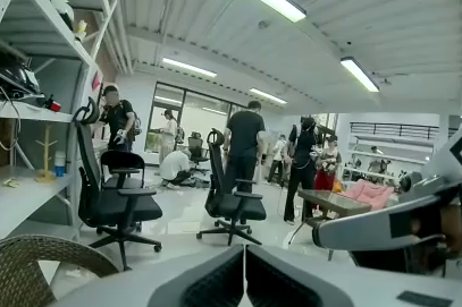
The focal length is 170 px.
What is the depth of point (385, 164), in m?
3.139
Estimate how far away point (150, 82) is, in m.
4.214
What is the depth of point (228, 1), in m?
1.771
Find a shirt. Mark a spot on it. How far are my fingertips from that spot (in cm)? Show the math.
Where the fingertips would meet: at (251, 239), depth: about 11.0 cm
Shirt: at (176, 160), depth: about 306.1 cm
Forward = object depth - fingertip depth = 306.1 - 11.0 = 295.1 cm
Right of the fingertips: about -117.3 cm
Down from the fingertips: about -6.7 cm
Straight-line distance = sqrt(forward^2 + right^2 + down^2) = sqrt(295.1^2 + (-117.3)^2 + (-6.7)^2) = 317.6 cm
